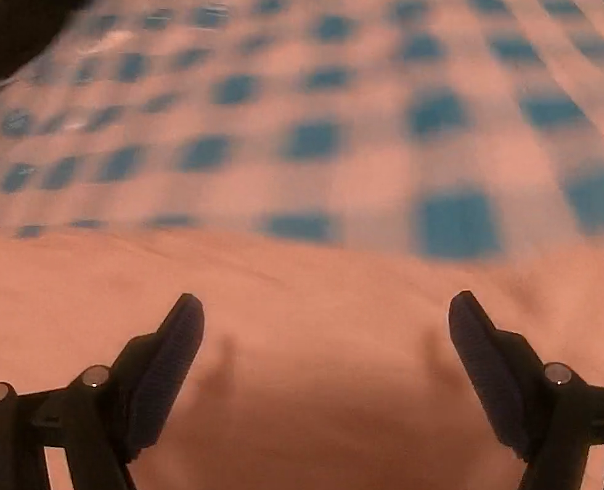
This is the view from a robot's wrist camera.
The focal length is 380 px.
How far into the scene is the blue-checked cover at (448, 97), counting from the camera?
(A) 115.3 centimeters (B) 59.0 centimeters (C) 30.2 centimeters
(C) 30.2 centimeters
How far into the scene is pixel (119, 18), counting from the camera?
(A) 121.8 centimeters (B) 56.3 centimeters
(B) 56.3 centimeters
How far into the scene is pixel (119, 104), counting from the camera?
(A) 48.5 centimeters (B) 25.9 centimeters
(A) 48.5 centimeters
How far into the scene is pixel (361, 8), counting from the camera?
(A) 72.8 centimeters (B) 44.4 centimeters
(B) 44.4 centimeters
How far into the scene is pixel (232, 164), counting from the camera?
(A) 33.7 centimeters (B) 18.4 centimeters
(A) 33.7 centimeters
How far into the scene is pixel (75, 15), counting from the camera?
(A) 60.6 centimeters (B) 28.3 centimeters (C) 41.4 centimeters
(A) 60.6 centimeters
